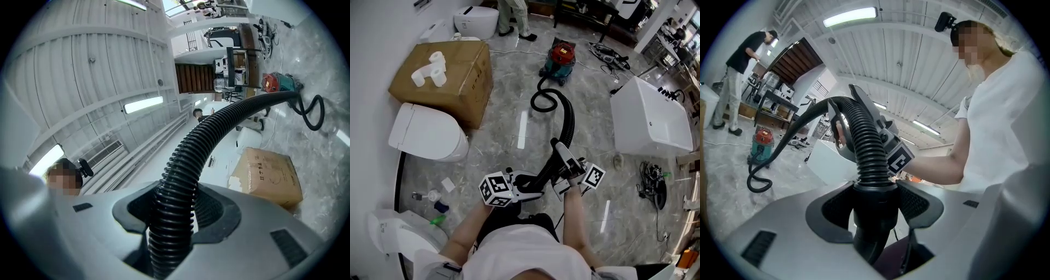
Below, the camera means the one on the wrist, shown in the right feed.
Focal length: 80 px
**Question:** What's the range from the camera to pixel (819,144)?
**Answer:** 52.1 in.

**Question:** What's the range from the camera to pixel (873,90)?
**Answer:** 119.9 in.

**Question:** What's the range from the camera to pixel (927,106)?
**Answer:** 91.1 in.

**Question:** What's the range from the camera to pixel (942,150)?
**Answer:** 143.9 in.

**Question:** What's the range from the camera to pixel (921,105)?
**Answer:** 97.2 in.

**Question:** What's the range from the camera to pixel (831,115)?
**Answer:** 6.1 in.

